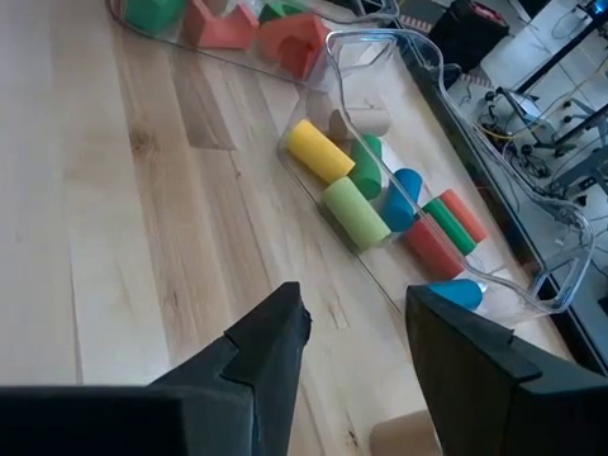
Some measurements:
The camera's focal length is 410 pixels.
In this image, the closer of the blue block at (397, 213) and the green block at (150, 18) to the gripper's fingertips is the blue block.
The sideways direction that takes the gripper toward the plain light wooden cylinder at (403, 436) is right.
best vertical move in the frame to get away from the plain light wooden cylinder at (403, 436): up
Pushing the blue block at (397, 213) to the plain light wooden cylinder at (403, 436) moves it, in depth from the camera, closer
